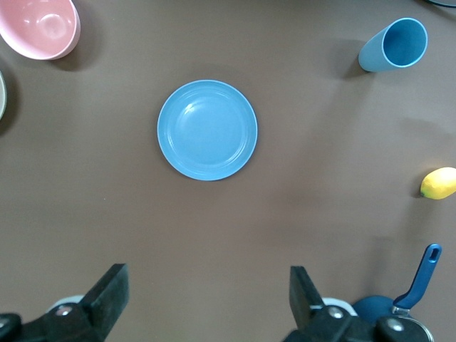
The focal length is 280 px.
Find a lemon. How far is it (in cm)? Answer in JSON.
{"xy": [438, 184], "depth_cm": 56.7}
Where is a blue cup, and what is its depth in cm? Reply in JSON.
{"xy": [394, 44], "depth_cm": 52.0}
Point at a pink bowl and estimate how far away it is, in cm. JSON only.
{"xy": [40, 25], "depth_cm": 51.6}
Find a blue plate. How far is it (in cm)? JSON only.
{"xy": [206, 129], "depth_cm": 56.6}
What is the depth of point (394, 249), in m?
0.635
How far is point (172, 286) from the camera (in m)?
0.628
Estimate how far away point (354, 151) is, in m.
0.592
